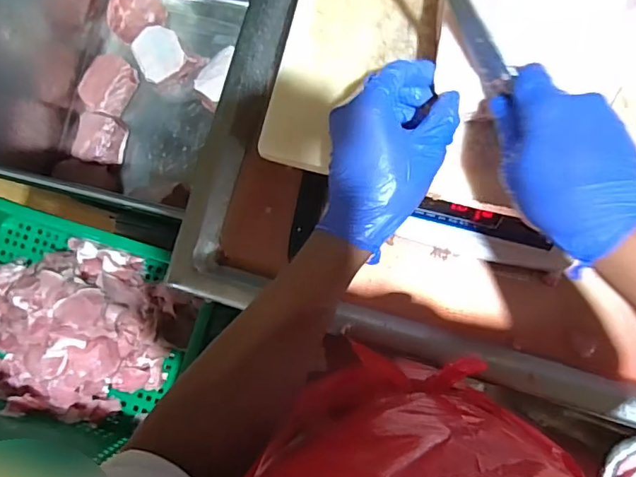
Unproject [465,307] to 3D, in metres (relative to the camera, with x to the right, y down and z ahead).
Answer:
(0.168, 0.081, 0.596)

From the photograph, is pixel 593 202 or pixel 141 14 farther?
pixel 141 14

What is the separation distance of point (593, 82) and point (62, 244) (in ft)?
2.99

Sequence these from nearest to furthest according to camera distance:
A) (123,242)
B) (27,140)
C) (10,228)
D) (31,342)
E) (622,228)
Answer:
1. (622,228)
2. (123,242)
3. (31,342)
4. (10,228)
5. (27,140)

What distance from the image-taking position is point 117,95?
1294 millimetres

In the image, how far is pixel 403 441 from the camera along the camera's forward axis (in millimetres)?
291

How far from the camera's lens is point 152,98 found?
1.34 meters

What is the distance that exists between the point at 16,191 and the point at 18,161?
43.0 centimetres

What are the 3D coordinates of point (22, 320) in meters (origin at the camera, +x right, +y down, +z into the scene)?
(-0.512, 0.142, 0.843)

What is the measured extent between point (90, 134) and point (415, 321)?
3.379 feet

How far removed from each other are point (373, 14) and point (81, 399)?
0.80m

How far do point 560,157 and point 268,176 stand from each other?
1.187 ft

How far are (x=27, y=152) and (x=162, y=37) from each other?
0.44 metres

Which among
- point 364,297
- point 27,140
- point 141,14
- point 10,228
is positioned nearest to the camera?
point 364,297

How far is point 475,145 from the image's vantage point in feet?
1.43

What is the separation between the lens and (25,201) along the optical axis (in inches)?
59.91

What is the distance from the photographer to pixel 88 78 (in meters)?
1.29

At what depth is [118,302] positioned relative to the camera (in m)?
0.85

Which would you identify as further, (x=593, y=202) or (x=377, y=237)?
(x=377, y=237)

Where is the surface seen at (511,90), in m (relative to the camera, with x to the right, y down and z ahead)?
(0.132, -0.101, 0.365)

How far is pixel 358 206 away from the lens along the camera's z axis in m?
0.36

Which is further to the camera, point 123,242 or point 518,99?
point 123,242

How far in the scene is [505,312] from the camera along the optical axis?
593 millimetres
